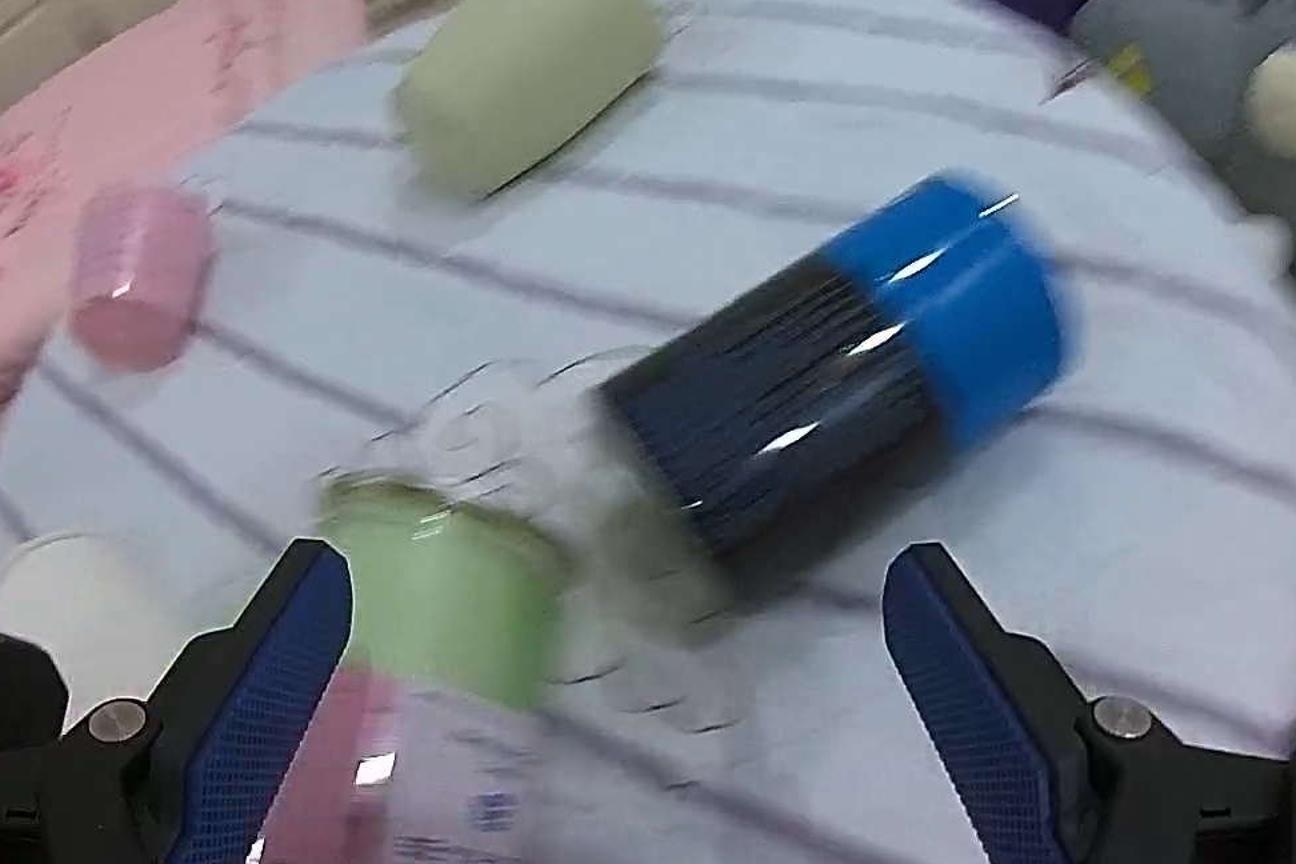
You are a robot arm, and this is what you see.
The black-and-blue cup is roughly 5.8 cm across.
